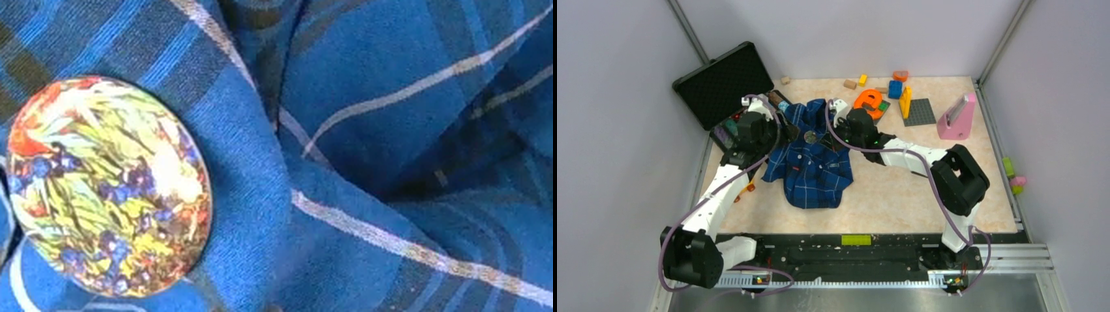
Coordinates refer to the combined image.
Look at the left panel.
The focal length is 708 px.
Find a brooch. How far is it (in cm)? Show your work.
Location: (106, 187)
Opposite edges: (53, 84), (165, 289)
Apparent span = sqrt((165 - 53)**2 + (289 - 84)**2) = 234 px
Real span ~ 4.2 cm
Distance from the camera = focal length * real span / apparent span = 708 * 4.2 / 234 = 12.7 cm
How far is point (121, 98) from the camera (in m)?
0.121
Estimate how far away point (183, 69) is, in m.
0.120
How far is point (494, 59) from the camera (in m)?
0.187
